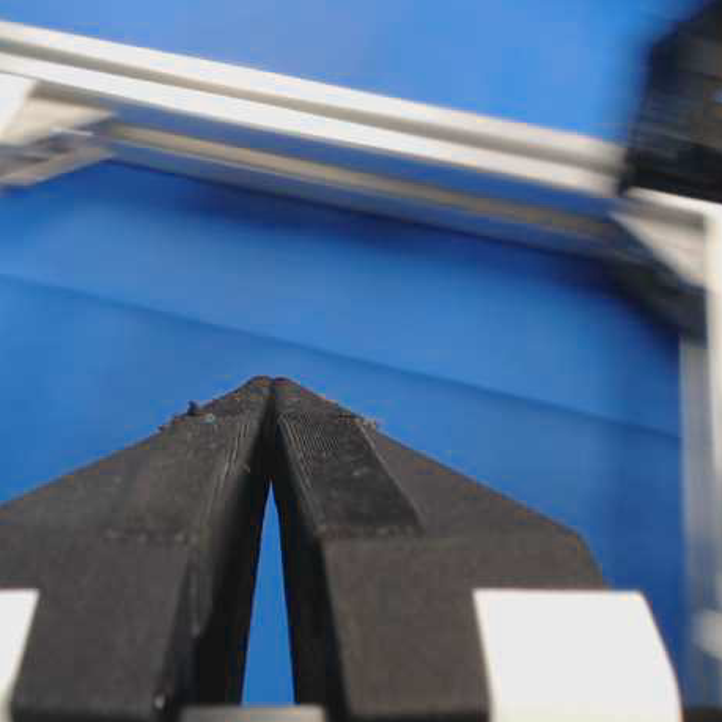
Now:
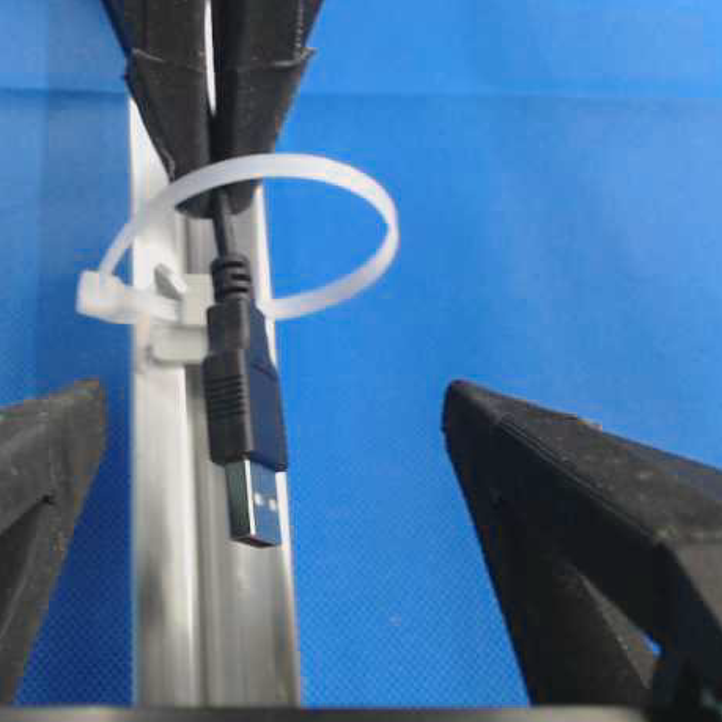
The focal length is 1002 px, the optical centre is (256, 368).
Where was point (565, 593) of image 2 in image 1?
on the gripper
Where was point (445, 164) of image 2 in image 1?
out of view
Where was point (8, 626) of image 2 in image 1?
on the gripper
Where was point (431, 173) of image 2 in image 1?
out of view
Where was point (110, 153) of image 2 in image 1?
[678, 490]
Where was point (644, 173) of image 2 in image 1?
out of view
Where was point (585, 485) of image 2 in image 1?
on the gripper
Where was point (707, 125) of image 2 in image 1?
out of view
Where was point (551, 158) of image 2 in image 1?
out of view
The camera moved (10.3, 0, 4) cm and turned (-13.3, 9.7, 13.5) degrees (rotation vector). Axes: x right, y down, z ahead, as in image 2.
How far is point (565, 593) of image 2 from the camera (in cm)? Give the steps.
Match in image 1: it moves with the camera, so can't triangulate
Depth by eye: about 12.1 cm
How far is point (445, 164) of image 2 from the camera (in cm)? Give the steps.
Match in image 1: out of view, so can't triangulate
Depth by eye: about 26.2 cm
